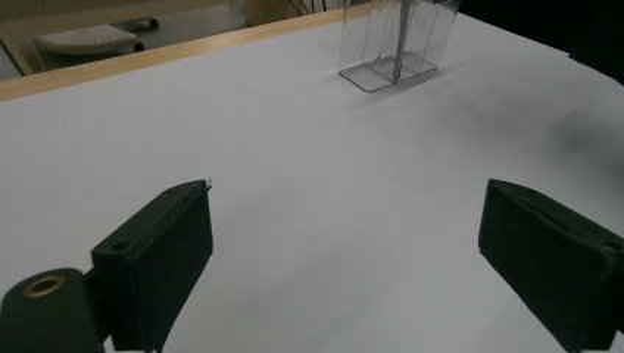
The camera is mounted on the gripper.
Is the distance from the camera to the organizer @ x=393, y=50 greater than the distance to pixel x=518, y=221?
Yep
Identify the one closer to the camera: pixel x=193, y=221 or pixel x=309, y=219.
Pixel x=193, y=221
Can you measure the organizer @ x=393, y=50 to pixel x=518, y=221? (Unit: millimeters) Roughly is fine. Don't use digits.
Three hundred four millimetres
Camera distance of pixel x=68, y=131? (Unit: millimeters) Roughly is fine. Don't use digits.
Two hundred ninety-seven millimetres
